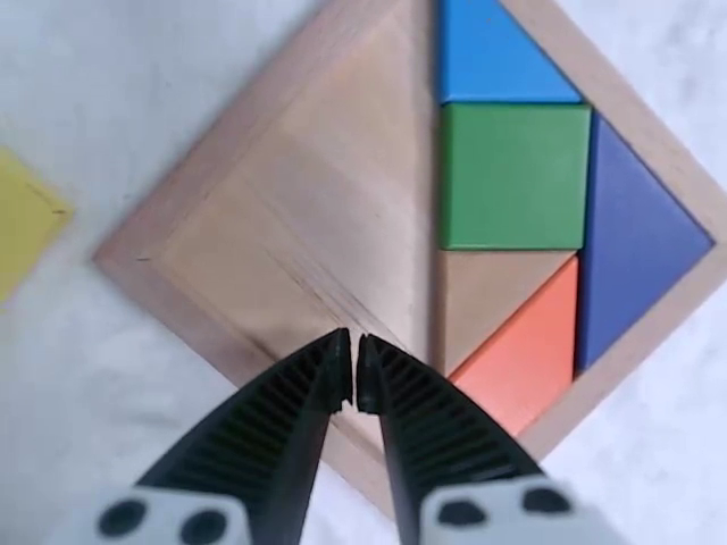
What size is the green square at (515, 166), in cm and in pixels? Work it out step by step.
Actual span ≈ 3.4 cm
Opposite edges: (515, 106), (515, 249)
Span in the image = 249 − 106 = 143 px
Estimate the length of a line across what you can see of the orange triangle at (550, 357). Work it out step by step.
Actual span ≈ 2.3 cm
Opposite edges: (512, 317), (572, 379)
Span in the image = √((572 − 512)² + (379 − 317)²) = 86 px
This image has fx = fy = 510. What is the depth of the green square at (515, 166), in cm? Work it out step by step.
Depth = focal length × actual span / span in the image = 510 × 3.4 / 143 = 12.1 cm
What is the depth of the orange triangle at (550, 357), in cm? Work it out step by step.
Depth = focal length × actual span / span in the image = 510 × 2.3 / 86 = 13.6 cm
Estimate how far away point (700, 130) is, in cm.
13.6
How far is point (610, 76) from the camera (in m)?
0.12
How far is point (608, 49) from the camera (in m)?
0.13
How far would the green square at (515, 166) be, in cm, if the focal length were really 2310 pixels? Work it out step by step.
Depth = focal length × actual span / span in the image = 2310 × 3.4 / 143 = 54.9 cm
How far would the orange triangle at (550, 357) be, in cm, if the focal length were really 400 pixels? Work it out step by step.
Depth = focal length × actual span / span in the image = 400 × 2.3 / 86 = 10.7 cm
